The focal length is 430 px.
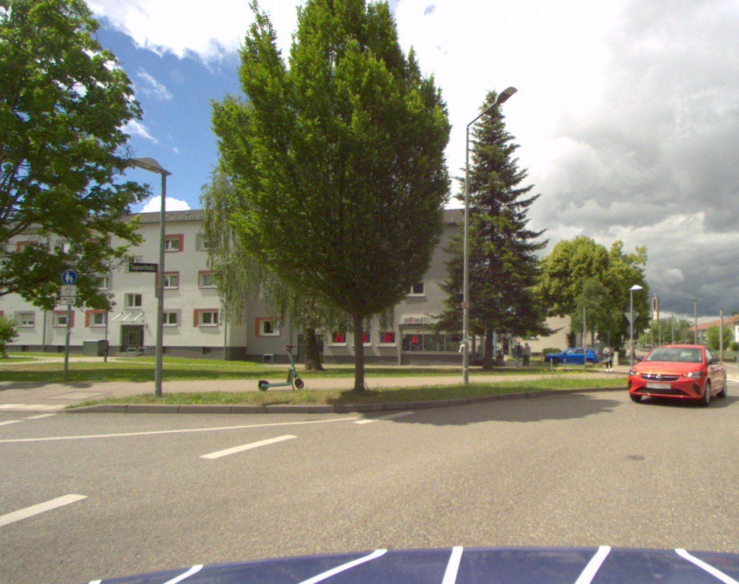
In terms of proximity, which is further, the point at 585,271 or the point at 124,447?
the point at 585,271

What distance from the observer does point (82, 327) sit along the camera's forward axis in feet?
126

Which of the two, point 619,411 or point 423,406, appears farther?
point 423,406

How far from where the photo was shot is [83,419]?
9557mm

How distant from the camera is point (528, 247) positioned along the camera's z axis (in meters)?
22.6

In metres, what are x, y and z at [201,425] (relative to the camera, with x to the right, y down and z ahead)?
(-3.00, 2.54, 8.81)

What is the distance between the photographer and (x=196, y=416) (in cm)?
924

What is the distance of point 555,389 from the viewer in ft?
36.3

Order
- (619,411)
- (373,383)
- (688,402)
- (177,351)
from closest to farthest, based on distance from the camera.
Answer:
1. (619,411)
2. (688,402)
3. (373,383)
4. (177,351)

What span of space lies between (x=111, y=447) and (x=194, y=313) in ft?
94.3

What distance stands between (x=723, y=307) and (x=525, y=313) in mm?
43622

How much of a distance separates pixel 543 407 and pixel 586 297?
3421cm

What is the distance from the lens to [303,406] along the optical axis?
31.9 feet

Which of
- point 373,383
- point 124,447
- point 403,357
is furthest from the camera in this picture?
point 403,357

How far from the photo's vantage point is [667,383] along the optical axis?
8.75 meters

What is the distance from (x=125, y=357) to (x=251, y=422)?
95.1 ft

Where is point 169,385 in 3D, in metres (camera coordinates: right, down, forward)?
(-5.49, 2.73, 13.79)

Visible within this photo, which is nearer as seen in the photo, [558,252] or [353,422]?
[353,422]

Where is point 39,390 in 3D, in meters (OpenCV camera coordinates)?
(-8.01, 2.54, 12.75)

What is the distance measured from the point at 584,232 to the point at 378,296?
1714 inches

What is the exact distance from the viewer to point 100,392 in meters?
12.5

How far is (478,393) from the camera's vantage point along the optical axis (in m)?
10.2

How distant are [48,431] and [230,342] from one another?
25.1 m
